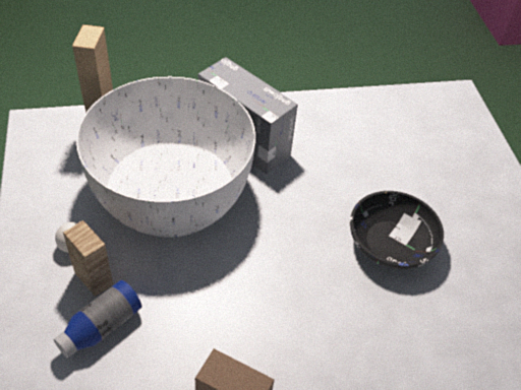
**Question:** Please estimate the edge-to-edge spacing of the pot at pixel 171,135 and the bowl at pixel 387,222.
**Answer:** 6.3 inches

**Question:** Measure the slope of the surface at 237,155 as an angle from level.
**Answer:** 69 deg

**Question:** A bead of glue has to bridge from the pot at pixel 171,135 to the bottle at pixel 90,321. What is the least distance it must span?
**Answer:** 3.2 inches

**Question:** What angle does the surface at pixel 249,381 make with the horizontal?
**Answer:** 0 deg

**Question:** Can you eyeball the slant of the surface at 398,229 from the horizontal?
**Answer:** 1 deg

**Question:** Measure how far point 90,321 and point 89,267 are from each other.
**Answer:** 2.7 inches

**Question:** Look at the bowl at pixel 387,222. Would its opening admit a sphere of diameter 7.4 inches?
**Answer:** no

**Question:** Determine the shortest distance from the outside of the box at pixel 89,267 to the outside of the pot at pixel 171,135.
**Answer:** 1.8 inches

